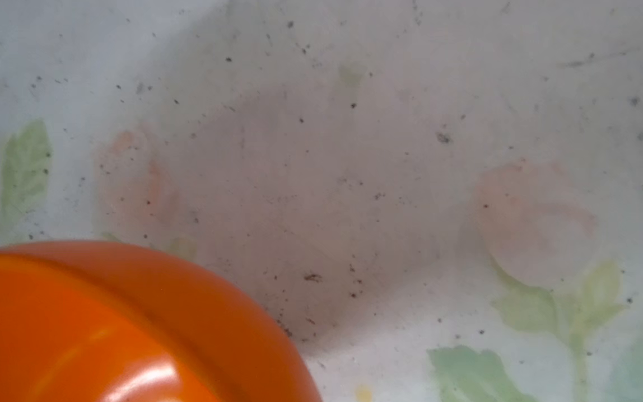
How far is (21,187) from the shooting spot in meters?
0.187

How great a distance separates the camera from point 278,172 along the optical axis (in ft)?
0.488

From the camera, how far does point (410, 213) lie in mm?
136

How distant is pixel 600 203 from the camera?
0.390 ft

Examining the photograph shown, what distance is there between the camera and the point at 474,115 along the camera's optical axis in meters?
0.127

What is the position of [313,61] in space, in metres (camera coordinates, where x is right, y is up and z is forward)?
(-0.003, 0.047, 0.140)

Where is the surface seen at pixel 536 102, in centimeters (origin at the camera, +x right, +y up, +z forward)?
(7.0, 2.9, 12.1)

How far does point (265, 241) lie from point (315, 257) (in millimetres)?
22

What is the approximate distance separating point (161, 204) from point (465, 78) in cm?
13.1

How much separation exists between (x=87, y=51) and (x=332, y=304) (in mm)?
146

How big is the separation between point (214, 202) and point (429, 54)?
98 millimetres

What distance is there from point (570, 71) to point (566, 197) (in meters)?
0.037

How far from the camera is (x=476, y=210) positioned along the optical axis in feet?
0.425

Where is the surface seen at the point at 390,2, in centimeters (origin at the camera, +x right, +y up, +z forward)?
(2.4, 6.3, 13.1)

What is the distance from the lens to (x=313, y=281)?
0.149 meters

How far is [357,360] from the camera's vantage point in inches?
5.80

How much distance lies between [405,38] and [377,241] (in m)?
0.067

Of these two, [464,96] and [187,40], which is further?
[187,40]

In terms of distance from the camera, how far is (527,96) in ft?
0.400

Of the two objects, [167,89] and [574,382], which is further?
[167,89]

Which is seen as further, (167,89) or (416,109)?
(167,89)
